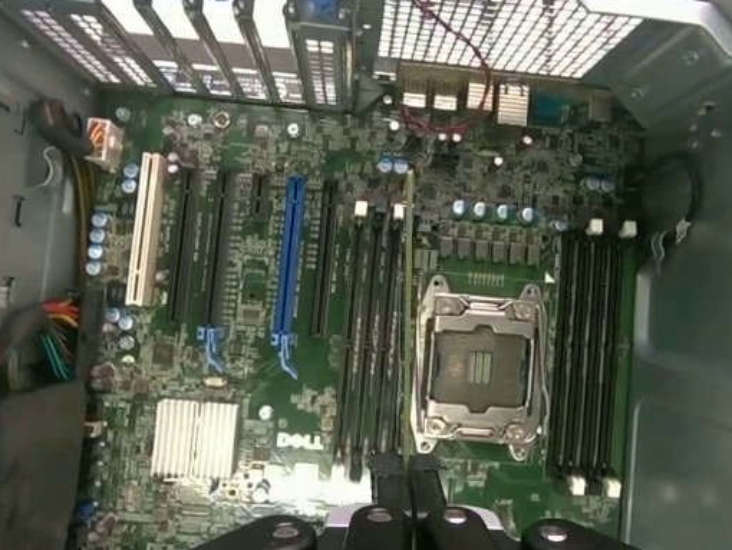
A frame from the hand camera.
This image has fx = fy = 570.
The point at 573,325 or the point at 536,45, farther from camera? Tell me briefly. Answer: The point at 573,325, by depth.
Find the depth of the point at 48,269. Measure in cm. Answer in a sentence. Answer: That's 29.8cm.
What's the 3D distance the point at 48,269 to the point at 503,105 in cm? Answer in a sentence. Answer: It's about 25.9cm.
Depth reading at the point at 517,397 in cm? Tell me briefly. Answer: 32.9cm, roughly.
What depth does the camera see the point at 503,105 at in cm? Answer in a sentence. Answer: The point at 503,105 sits about 30.9cm away.
Guess how far the point at 162,362 is from the lens. Measure in cm. Tell me briefly. Answer: 32.6cm from the camera.
what depth is the point at 204,174 at
Measure in cm. Tell me briefly. Answer: Maybe 33.1cm.
